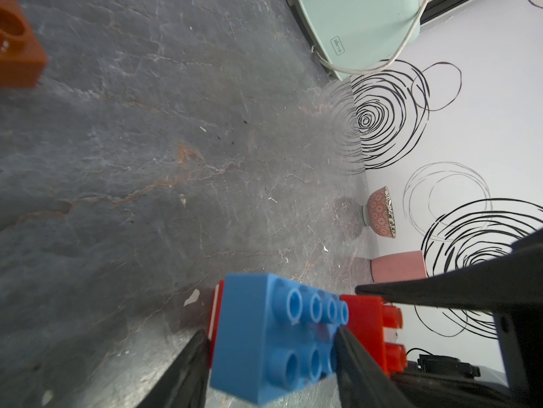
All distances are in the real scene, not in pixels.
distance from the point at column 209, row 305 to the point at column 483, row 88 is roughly 32 inches
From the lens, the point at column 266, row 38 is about 11 inches away.
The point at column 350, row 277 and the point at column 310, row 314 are 14 inches apart.
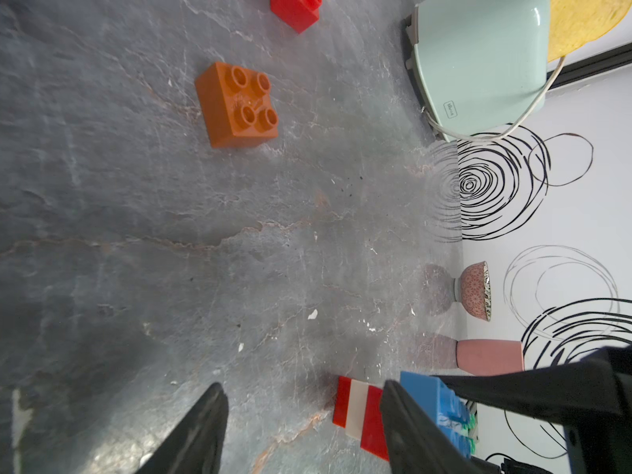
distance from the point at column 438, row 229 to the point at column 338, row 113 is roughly 14 inches
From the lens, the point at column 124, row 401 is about 4 inches away.
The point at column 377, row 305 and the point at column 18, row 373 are 10 inches apart.
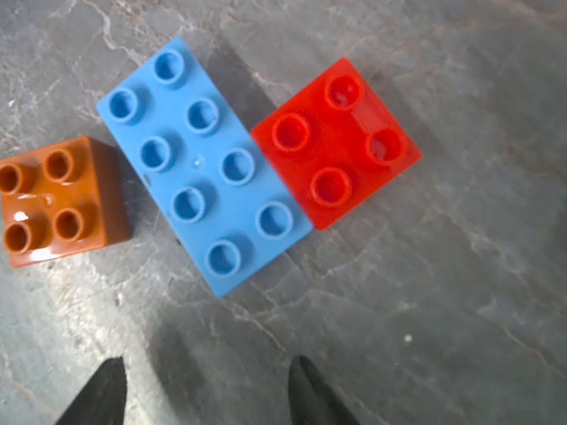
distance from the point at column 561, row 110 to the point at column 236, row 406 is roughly 5 inches
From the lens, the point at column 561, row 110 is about 5 inches away.
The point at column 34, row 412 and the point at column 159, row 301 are 2 inches apart.
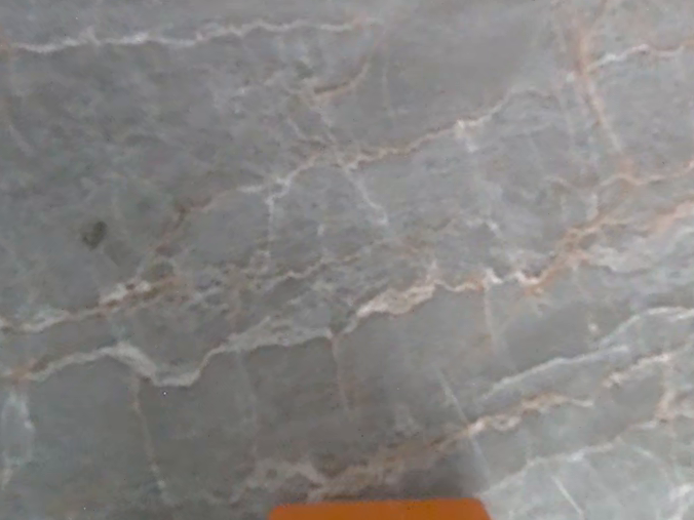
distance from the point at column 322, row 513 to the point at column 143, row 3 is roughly 3 inches
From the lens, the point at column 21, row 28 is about 4 inches away.
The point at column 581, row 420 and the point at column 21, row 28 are 4 inches apart.
